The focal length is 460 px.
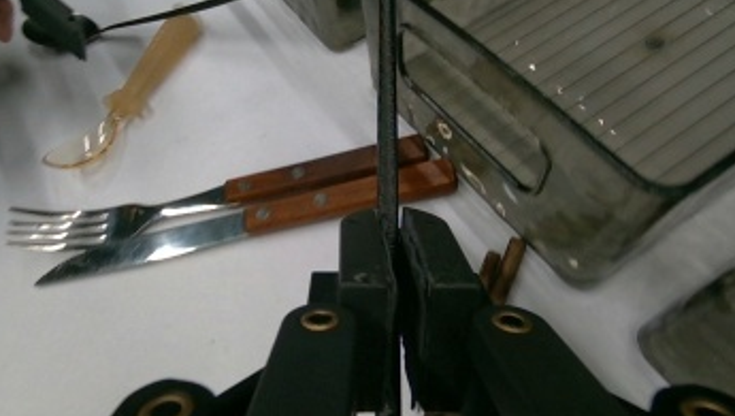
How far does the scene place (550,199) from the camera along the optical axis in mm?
165

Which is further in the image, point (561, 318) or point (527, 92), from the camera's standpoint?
point (561, 318)

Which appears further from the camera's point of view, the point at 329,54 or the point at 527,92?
the point at 329,54

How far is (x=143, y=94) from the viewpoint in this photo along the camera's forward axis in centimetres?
26.5

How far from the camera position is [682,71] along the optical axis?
23.5 centimetres

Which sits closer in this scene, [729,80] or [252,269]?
[252,269]

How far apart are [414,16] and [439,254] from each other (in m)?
0.119

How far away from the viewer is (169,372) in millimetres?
187

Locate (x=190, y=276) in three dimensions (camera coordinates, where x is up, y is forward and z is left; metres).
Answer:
(-0.031, 0.208, 0.081)

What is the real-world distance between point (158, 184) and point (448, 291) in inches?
8.09

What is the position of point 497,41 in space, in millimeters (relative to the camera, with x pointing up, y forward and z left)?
(92, 259, -71)

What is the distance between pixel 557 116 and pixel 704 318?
0.230 feet

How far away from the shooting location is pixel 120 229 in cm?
22.1

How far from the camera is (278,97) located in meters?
0.259

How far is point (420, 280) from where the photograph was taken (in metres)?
0.079

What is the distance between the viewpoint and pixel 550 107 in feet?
0.451

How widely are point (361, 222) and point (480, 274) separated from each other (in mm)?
107
